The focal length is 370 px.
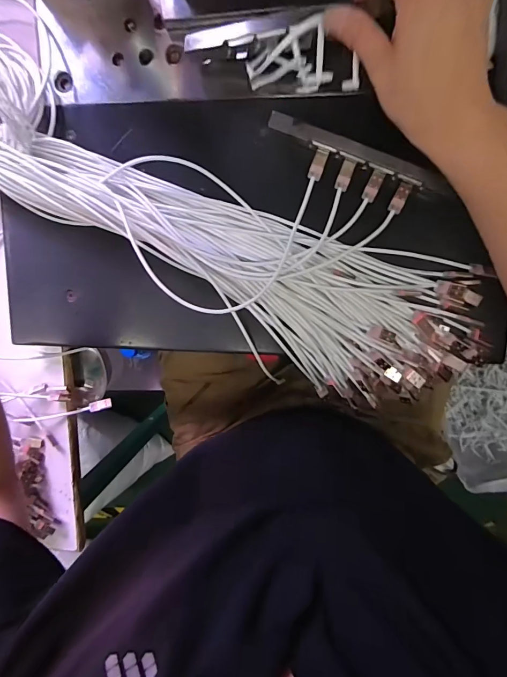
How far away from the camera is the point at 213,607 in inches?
10.06

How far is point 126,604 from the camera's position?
0.26 m

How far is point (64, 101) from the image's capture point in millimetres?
390

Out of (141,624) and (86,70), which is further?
(86,70)

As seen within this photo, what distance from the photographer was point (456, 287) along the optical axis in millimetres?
351

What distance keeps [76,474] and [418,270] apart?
0.49 m

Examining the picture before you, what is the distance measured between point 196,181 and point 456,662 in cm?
42.8

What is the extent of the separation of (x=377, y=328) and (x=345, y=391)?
0.254 feet

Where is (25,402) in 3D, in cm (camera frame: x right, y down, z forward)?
(-29.4, 8.3, 47.2)

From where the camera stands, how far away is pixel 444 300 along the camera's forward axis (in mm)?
360

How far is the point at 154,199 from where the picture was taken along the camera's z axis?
36.4 centimetres

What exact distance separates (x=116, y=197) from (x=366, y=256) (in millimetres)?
249

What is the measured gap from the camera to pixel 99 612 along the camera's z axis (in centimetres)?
25.4

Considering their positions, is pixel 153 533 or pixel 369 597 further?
pixel 153 533

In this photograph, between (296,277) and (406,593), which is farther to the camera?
(296,277)

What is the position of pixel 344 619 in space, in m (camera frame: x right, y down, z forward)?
(0.058, 0.179, 0.234)

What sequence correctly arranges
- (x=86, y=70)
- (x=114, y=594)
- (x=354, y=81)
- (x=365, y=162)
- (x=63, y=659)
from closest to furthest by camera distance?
(x=63, y=659), (x=114, y=594), (x=354, y=81), (x=365, y=162), (x=86, y=70)

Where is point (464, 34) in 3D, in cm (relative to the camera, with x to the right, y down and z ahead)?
(14.2, -20.5, 24.7)

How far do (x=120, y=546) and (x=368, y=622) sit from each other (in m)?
0.20

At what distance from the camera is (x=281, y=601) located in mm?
255

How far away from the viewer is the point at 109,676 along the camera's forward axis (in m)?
0.22

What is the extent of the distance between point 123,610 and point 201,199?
0.36m

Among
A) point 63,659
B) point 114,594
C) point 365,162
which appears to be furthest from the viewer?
point 365,162
